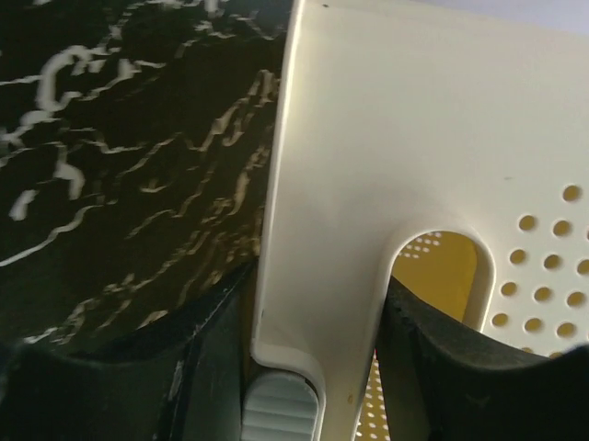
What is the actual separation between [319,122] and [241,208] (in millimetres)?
210

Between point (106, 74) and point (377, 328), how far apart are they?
0.14 meters

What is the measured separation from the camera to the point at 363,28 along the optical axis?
102 millimetres

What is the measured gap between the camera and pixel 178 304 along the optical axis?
0.26 meters

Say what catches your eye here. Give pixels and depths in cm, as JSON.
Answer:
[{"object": "container", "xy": [488, 138], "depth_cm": 10.9}]

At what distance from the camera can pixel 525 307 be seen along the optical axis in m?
0.13

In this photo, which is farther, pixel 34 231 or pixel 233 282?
pixel 34 231

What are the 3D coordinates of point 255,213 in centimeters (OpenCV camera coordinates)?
(-3.2, -0.6, 33.7)

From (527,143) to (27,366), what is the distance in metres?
0.12

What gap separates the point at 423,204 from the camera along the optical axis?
0.11 meters

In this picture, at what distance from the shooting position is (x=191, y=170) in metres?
0.24

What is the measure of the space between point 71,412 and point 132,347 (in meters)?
0.03

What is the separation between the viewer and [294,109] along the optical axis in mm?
105

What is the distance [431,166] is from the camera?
0.11 metres

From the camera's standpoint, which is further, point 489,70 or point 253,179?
point 253,179

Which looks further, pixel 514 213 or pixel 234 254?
pixel 234 254

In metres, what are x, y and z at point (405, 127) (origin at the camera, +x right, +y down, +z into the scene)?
(0.031, -0.026, 0.108)

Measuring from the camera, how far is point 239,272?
0.13m
